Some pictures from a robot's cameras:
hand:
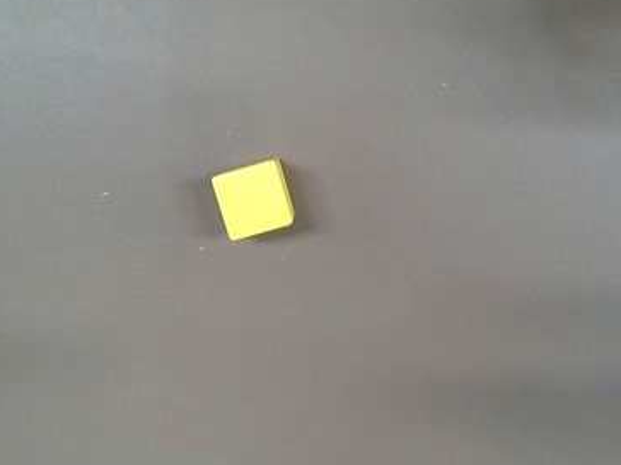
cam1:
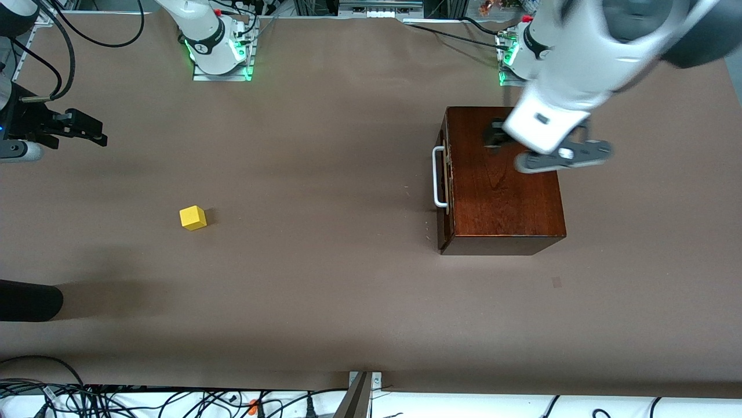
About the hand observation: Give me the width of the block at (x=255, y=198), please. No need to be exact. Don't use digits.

five centimetres

